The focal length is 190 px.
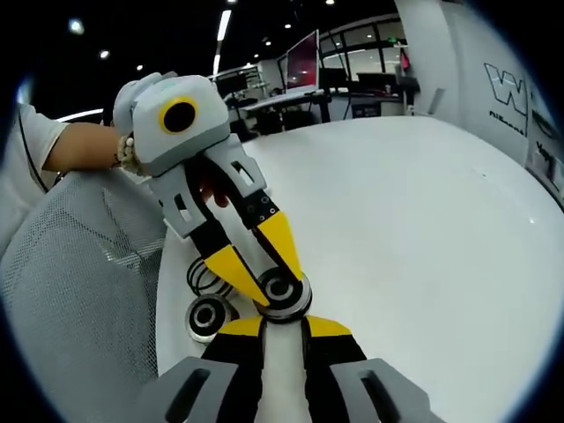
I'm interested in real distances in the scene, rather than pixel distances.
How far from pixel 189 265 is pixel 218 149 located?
12.7 centimetres

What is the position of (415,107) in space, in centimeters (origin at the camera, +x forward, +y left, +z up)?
(136.6, -144.5, 129.2)

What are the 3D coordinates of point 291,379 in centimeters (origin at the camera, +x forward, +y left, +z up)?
(9.1, -0.4, -10.2)

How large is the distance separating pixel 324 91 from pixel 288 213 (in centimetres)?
51.6

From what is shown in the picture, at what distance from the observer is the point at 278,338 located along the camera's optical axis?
0.115 m

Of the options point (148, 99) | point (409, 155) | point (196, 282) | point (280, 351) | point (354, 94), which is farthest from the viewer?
point (354, 94)

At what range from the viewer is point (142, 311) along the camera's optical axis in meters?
0.150

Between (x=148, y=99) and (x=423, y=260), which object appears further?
(x=423, y=260)

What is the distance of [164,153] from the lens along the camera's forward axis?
9.7 centimetres

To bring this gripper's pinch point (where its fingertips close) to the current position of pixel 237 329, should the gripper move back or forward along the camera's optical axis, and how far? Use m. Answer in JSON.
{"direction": "back", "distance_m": 0.039}

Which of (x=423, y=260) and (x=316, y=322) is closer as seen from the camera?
(x=316, y=322)

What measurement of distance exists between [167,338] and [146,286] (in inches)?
3.72

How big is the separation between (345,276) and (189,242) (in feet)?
0.596

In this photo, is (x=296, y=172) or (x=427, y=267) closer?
(x=427, y=267)

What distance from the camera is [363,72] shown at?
1.936 meters

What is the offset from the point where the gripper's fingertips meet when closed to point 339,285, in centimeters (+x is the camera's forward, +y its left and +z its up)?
(1.4, -4.0, 1.3)

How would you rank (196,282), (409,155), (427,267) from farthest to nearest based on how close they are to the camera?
(409,155), (196,282), (427,267)

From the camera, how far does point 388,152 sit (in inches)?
12.35

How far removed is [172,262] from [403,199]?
295 mm

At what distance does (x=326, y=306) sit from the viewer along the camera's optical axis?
0.128 meters

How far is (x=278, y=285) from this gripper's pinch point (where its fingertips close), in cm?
2.0

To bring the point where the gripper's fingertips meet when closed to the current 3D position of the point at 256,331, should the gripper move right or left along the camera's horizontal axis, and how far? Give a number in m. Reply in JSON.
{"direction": "left", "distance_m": 0.019}

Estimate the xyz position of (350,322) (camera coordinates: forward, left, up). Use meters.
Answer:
(0.114, -0.047, -0.071)

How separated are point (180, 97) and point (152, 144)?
3.3cm

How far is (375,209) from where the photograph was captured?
0.650 ft

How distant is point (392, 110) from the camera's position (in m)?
1.532

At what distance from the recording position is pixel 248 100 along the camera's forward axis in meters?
0.666
